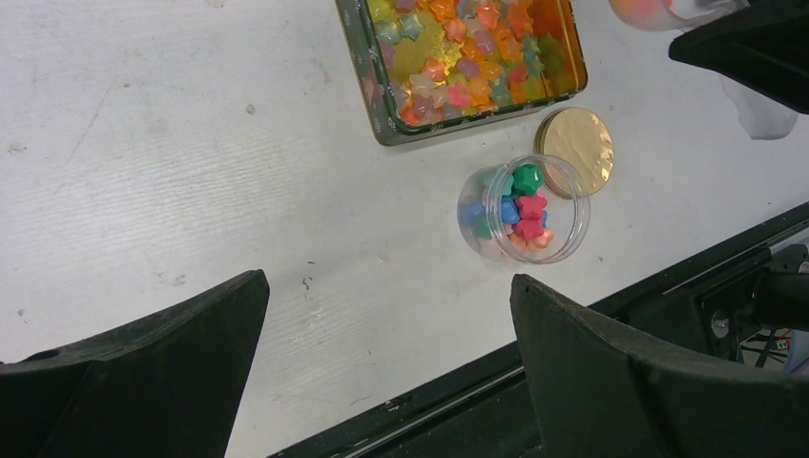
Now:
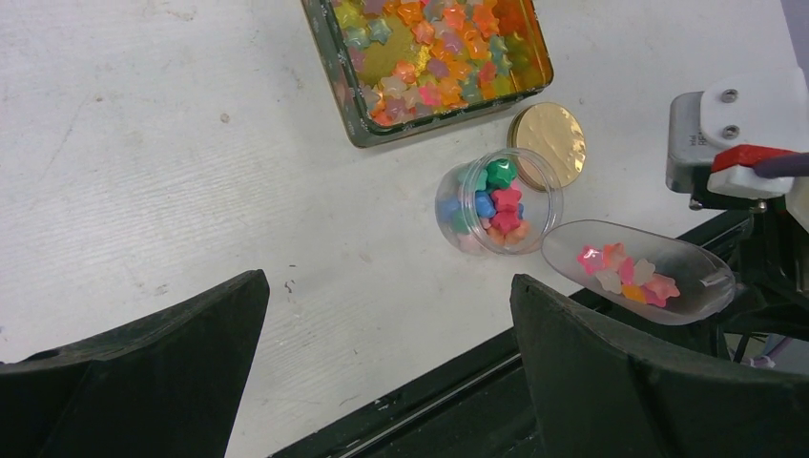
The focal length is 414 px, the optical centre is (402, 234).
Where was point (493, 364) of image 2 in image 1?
[506, 372]
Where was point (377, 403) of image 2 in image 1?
[388, 404]
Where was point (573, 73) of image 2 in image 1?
[606, 78]
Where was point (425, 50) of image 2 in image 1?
[455, 48]
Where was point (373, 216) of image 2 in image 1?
[394, 216]
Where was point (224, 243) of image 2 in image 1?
[244, 237]
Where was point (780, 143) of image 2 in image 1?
out of view
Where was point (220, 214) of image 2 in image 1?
[242, 206]
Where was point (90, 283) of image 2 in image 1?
[109, 270]
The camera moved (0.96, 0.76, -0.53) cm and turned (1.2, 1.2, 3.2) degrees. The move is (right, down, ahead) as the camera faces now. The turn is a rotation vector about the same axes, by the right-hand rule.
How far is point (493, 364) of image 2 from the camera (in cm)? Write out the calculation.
Same point in image 1: (506, 372)
Lens distortion: small
Without the rotation = (506, 372) rotated by (-1.2, -1.2, -3.2) degrees = (505, 375)
Disparity in x = 505 − 493 = 12 px
Pixels from centre = 505 − 402 = 103 px
Depth = (focal length × move right − pixels from centre × move ahead) / disparity = (414 × 0.96 − 103 × (-0.53)) / 12 = (397.44 − (-54.59)) / 12 = 452.03 / 12 = 37.7 cm
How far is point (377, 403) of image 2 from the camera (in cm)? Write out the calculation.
Same point in image 1: (388, 404)
Lens distortion: small
Without the rotation = (388, 404) rotated by (-1.2, -1.2, -3.2) degrees = (389, 415)
Disparity in x = 389 − 377 = 12 px
Pixels from centre = 389 − 402 = -13 px
Depth = (focal length × move right − pixels from centre × move ahead) / disparity = (414 × 0.96 − (-13) × (-0.53)) / 12 = (397.44 − 6.89) / 12 = 390.55 / 12 = 32.5 cm
